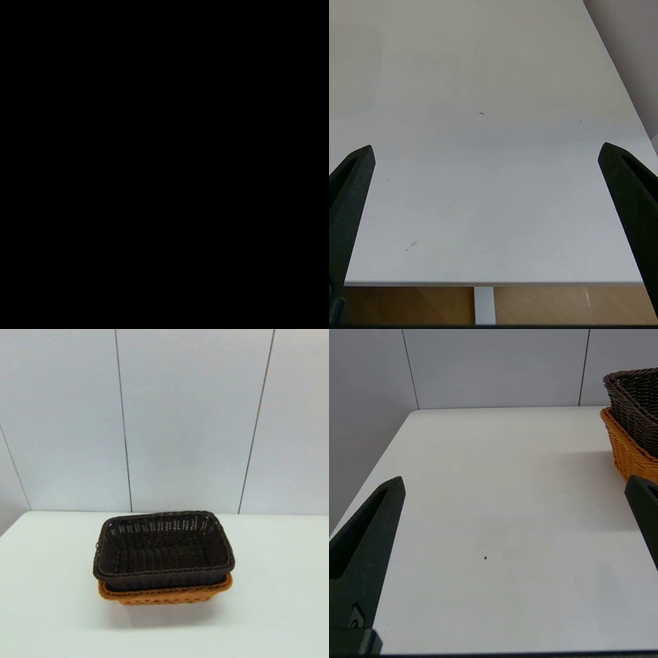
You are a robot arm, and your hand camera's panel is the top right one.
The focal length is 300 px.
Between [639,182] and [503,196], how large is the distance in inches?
8.71

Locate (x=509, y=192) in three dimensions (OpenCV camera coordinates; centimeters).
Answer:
(1.6, 3.1, 32.5)

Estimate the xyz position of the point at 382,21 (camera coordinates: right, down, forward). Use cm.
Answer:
(-18.2, -23.5, 46.6)

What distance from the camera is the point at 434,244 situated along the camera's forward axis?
10.81 inches

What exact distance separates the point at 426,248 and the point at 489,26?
1.313 ft

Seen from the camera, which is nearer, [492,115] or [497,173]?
[497,173]

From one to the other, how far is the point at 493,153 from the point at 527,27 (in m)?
0.29

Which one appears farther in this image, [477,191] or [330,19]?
[330,19]

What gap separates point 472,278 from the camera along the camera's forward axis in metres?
0.26

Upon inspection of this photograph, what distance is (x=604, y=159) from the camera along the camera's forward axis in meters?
0.13

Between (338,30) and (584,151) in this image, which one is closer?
(584,151)

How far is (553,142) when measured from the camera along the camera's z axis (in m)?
0.38

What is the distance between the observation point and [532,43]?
500mm

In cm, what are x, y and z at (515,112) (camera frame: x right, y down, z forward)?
(2.7, -6.9, 39.8)

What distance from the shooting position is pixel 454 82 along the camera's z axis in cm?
41.2

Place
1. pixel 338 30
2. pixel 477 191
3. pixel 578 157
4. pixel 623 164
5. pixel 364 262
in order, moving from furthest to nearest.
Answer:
1. pixel 338 30
2. pixel 578 157
3. pixel 477 191
4. pixel 364 262
5. pixel 623 164

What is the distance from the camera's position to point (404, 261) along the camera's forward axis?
0.854ft

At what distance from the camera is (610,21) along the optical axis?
571 millimetres

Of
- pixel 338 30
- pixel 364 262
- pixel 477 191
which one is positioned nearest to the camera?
pixel 364 262

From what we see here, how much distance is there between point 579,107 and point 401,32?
0.30 meters

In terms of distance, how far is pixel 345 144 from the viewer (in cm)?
31.9

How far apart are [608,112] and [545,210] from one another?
0.20m

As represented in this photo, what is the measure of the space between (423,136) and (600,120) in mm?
241
